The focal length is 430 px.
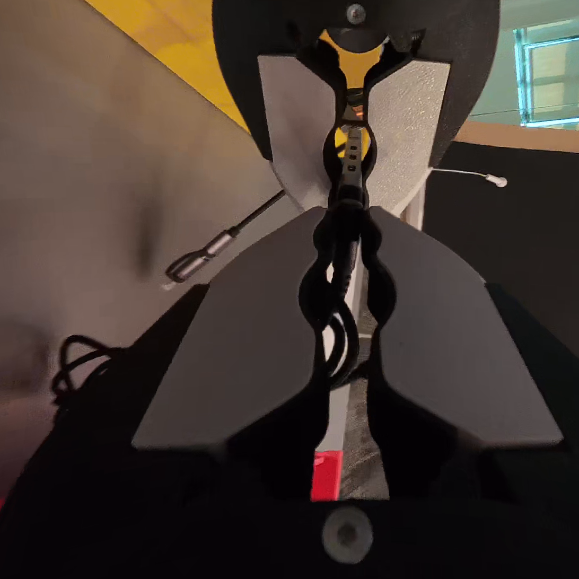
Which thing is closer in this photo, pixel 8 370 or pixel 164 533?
pixel 164 533

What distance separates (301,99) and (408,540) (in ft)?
0.435

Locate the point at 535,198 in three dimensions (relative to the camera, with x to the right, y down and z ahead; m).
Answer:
(0.259, -0.096, 0.403)

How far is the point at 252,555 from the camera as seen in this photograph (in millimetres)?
54

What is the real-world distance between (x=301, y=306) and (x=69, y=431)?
0.144ft

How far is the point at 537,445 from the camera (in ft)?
0.205

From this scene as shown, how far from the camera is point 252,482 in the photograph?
6.4cm

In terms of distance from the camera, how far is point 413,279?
0.095 meters

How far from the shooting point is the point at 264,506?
5.8 centimetres

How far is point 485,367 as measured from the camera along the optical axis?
0.243 ft

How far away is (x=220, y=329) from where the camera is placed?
0.089 meters

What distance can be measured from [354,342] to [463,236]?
0.316 meters

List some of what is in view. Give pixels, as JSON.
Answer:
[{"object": "black cable", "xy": [340, 279]}]

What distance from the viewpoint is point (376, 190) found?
0.165 metres

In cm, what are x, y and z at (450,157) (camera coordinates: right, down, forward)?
(17.5, -14.2, 42.3)
